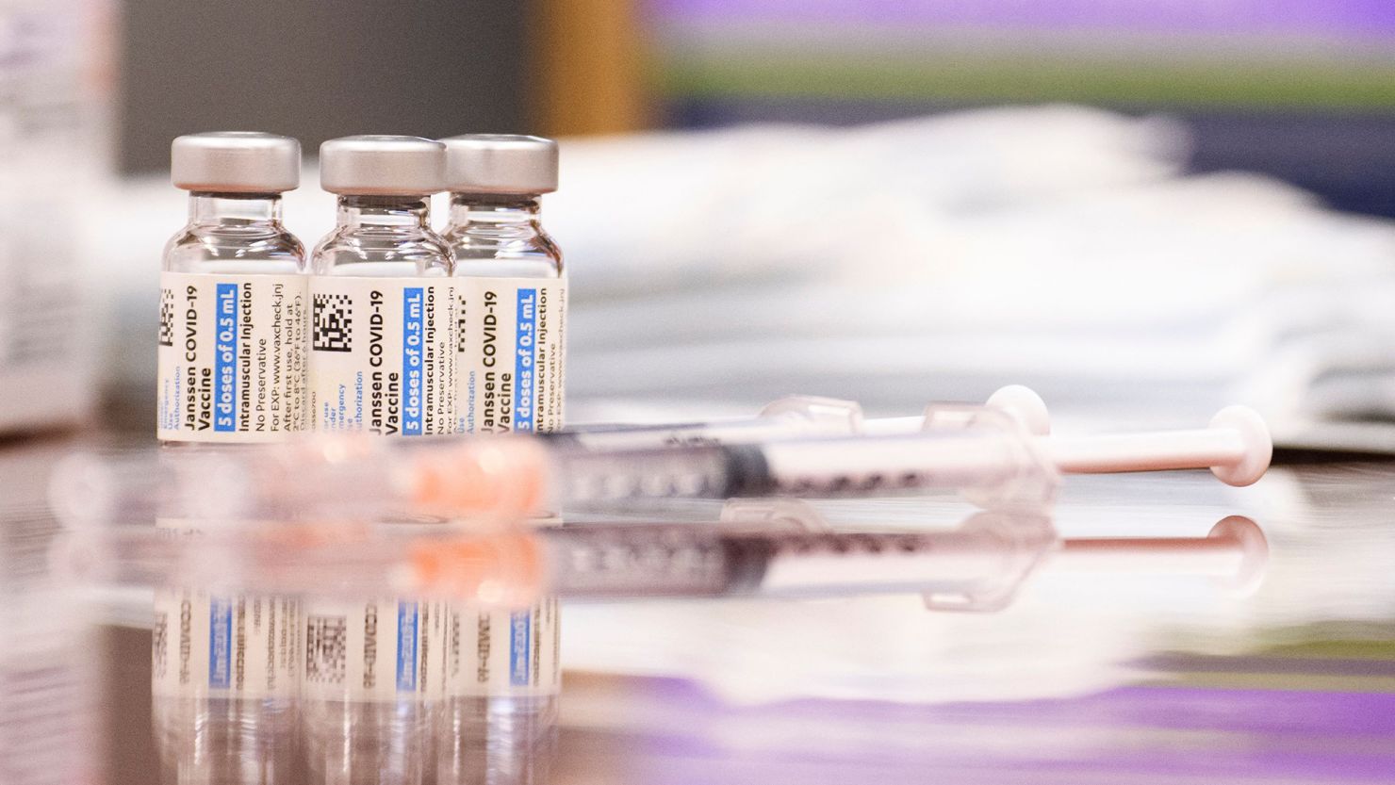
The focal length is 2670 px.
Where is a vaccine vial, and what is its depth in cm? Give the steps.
Location: (232, 296)
Edge pixels: (229, 441), (237, 131)
Apparent size = √((237 − 229)² + (441 − 131)²) = 310 px
True size ≈ 3.2 cm
Distance = focal length × true size ÷ apparent size = 2670 × 3.2 ÷ 310 = 27.6 cm
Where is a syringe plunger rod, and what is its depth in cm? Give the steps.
Location: (1172, 450)
Edge pixels: (1046, 456), (1272, 445)
Apparent size = √((1272 − 1046)² + (456 − 445)²) = 226 px
True size ≈ 2.4 cm
Distance = focal length × true size ÷ apparent size = 2670 × 2.4 ÷ 226 = 28.4 cm
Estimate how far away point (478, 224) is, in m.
0.282
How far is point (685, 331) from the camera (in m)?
0.371
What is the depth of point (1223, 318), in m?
0.352
